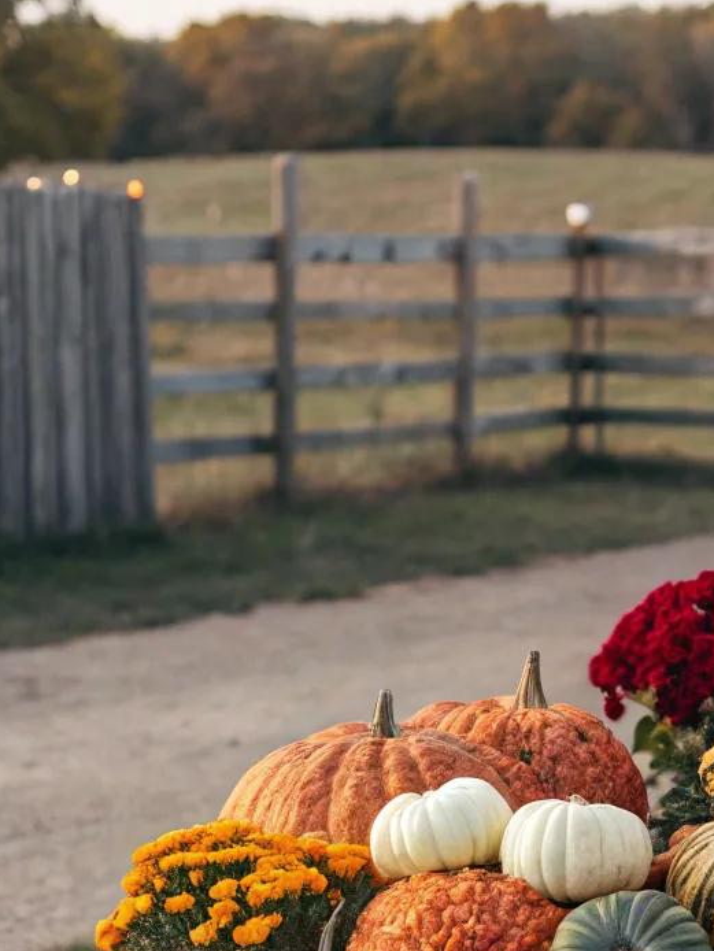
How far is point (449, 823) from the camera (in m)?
3.551
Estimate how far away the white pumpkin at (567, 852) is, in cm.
341.0
